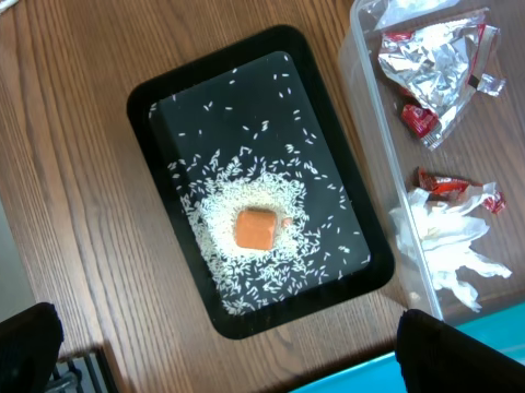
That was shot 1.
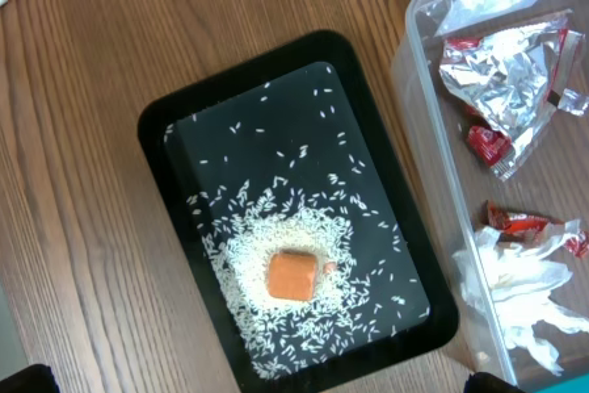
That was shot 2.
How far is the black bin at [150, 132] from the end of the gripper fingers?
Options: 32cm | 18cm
32cm

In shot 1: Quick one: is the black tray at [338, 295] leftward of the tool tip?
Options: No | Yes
No

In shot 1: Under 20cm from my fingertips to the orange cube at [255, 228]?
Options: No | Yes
No

